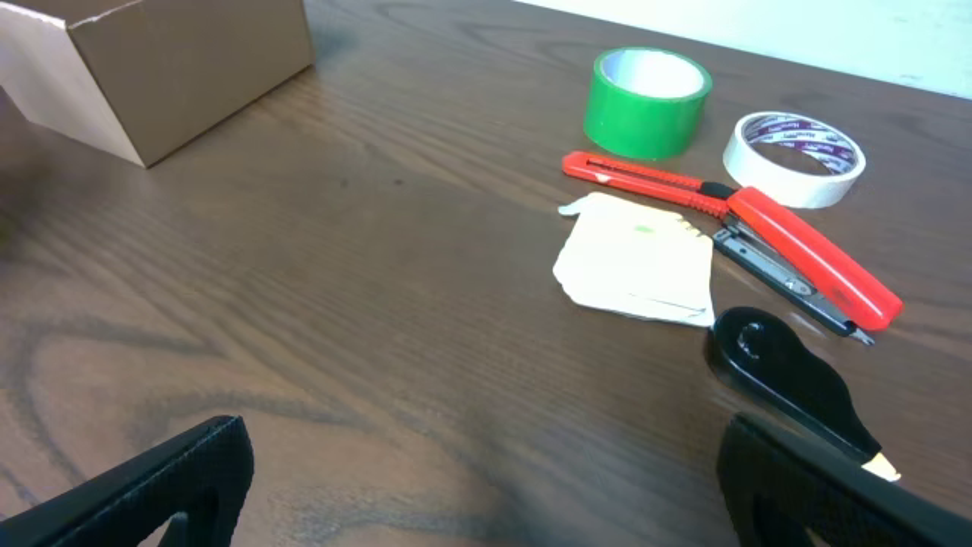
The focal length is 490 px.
**Question:** Is the green tape roll within 14 centimeters of the gripper's fingertips by straight-line distance? Yes or no?
**Answer:** no

**Question:** Horizontally in the image, which side of the red cutter is the gripper on?
**Answer:** left

**Question:** On screen, must the red cutter move down or up to reach the green tape roll?
**Answer:** up

